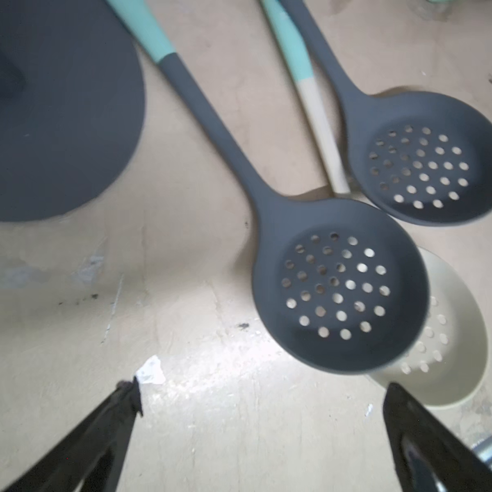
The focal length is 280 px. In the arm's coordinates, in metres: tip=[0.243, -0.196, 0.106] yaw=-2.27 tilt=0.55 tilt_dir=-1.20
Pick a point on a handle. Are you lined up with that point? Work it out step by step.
Handle: pixel (287, 35)
Going straight down, the gripper lands at: (223, 321)
Error right in the image ~ 0.041 m
Error up in the image ~ 0.175 m
Image right, in the arm's axes = (cos(yaw), sin(yaw)) = (cos(-2.27), sin(-2.27)) = (-0.644, -0.765)
Image up, in the arm's axes = (-sin(yaw), cos(yaw)) = (0.765, -0.644)
Move = error right * image right + error up * image up = 0.041 * (-0.644, -0.765) + 0.175 * (0.765, -0.644) = (0.107, -0.144) m
Goal = tip + move = (0.243, -0.196) + (0.107, -0.144) = (0.350, -0.340) m
Length of the move = sqrt(0.107**2 + (-0.144)**2) = 0.179 m
Lined up (within 0.02 m)? 0.179 >= 0.02, so no
